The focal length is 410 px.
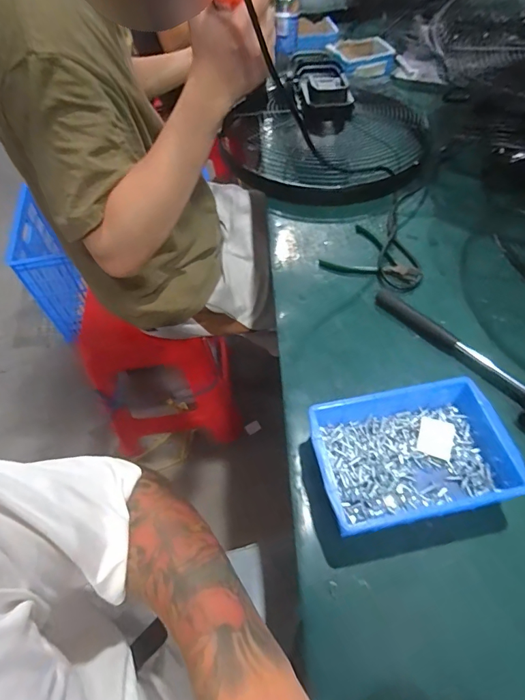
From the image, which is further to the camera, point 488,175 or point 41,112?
point 488,175

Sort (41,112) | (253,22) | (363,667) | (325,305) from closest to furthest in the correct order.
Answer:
(363,667) → (253,22) → (41,112) → (325,305)

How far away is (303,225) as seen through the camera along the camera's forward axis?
0.748m

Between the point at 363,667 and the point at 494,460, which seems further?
the point at 494,460

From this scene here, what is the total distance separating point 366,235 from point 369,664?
600mm

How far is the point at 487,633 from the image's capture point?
38.3 cm

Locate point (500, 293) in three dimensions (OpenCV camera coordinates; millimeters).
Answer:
(368, -87, 641)

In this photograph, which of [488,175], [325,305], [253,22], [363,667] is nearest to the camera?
[363,667]

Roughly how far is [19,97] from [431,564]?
0.707 metres

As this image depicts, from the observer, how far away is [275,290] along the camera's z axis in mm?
666

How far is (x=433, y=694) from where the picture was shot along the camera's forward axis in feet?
1.182

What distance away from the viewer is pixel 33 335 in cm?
177.4

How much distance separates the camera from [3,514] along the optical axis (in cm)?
25.5

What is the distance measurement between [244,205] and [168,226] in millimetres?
502

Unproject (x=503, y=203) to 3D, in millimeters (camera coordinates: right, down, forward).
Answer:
(438, -266, 754)

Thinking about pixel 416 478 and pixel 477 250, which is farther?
pixel 477 250

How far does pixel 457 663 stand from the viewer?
1.219 feet

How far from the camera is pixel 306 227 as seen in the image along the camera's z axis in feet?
2.448

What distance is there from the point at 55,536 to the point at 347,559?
0.280 m

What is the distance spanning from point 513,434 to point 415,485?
0.506ft

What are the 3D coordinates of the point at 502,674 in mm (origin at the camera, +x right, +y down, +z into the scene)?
(210, 284, 364)

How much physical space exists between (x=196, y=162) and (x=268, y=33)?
0.547 ft

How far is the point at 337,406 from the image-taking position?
18.28 inches
